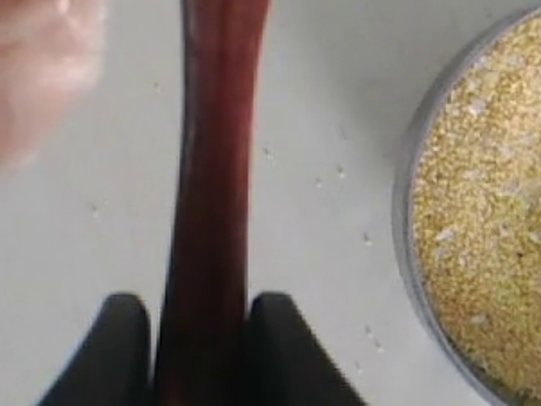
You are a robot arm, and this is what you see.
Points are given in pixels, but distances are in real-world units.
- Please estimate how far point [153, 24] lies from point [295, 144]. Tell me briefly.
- About 67 millimetres apart.
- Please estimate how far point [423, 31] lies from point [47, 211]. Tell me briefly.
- About 150 millimetres apart.
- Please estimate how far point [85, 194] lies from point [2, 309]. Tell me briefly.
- About 51 millimetres apart.
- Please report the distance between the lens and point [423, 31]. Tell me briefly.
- I'd estimate 320 millimetres.
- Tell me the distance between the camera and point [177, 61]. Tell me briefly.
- 314 millimetres.
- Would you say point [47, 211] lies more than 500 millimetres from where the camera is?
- No.
